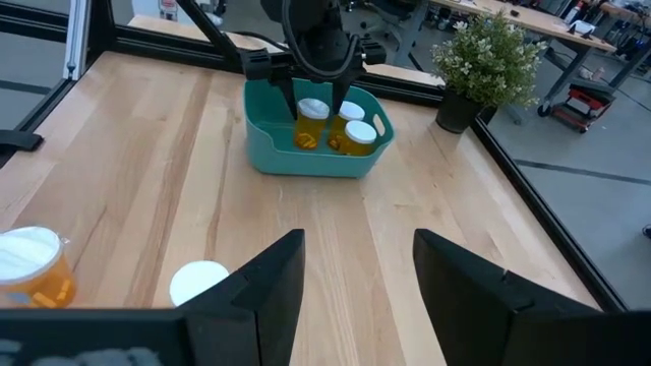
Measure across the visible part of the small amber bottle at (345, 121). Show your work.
Physical size ≈ 7.5 cm
Edges: (330, 147), (356, 105)
Size in the image = √((356 − 330)² + (147 − 105)²) = 49 px
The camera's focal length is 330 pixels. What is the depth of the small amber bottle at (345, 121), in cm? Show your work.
Distance from the camera = focal length × physical size ÷ size in the image = 330 × 7.5 ÷ 49 = 50.5 cm
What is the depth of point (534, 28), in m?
2.297
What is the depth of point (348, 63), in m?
0.359
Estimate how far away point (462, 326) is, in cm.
7.5
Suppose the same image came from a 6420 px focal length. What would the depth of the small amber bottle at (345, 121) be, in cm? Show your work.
Distance from the camera = focal length × physical size ÷ size in the image = 6420 × 7.5 ÷ 49 = 982.7 cm
